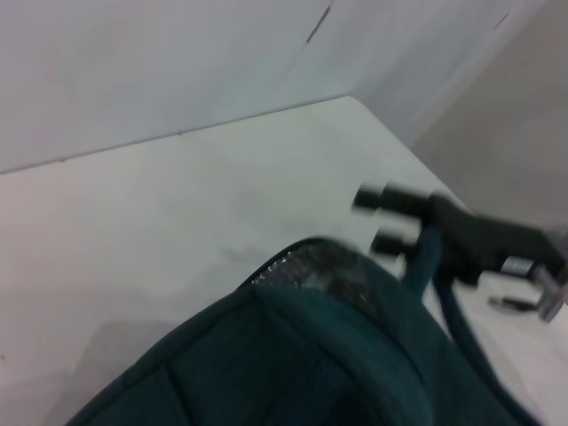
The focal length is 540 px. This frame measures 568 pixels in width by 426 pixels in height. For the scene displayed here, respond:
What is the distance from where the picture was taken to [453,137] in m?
1.505

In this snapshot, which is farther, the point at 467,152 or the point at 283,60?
the point at 467,152

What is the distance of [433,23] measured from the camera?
31.52 inches

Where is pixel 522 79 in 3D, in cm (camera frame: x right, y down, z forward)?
(61.1, -34.2, 136.9)

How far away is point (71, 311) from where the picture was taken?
35.6 cm

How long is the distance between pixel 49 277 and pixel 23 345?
5.2 centimetres

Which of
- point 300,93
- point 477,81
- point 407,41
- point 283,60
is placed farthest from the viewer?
point 477,81

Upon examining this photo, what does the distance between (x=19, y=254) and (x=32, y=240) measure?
0.015 metres

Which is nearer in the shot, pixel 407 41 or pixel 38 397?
pixel 38 397

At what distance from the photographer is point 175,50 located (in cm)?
41.0

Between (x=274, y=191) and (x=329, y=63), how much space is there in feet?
0.629

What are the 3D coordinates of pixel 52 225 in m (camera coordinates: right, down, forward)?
(-0.161, 0.007, 0.389)

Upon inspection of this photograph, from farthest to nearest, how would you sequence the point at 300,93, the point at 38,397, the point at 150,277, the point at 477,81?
1. the point at 477,81
2. the point at 300,93
3. the point at 150,277
4. the point at 38,397

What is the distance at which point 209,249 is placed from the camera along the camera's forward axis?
45.5 centimetres

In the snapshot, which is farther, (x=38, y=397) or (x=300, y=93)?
(x=300, y=93)

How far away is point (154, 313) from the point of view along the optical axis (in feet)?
1.273

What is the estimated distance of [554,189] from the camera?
1.440m

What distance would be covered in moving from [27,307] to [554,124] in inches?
53.98

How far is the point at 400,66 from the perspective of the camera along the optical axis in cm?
85.8

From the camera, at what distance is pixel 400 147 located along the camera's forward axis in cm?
77.8

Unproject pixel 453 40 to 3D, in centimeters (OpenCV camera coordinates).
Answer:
(30.6, -30.7, 95.4)

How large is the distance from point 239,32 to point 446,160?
120.1cm

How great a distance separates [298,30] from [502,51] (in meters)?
1.025
